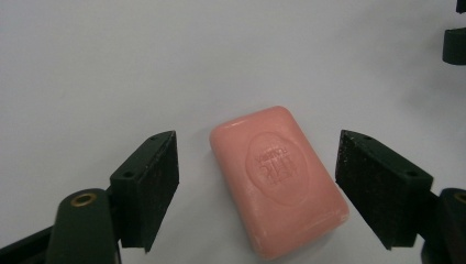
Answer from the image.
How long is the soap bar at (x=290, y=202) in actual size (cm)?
7.4 cm
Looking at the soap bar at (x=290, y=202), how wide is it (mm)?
50 mm
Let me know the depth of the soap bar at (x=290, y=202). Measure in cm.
11.8 cm
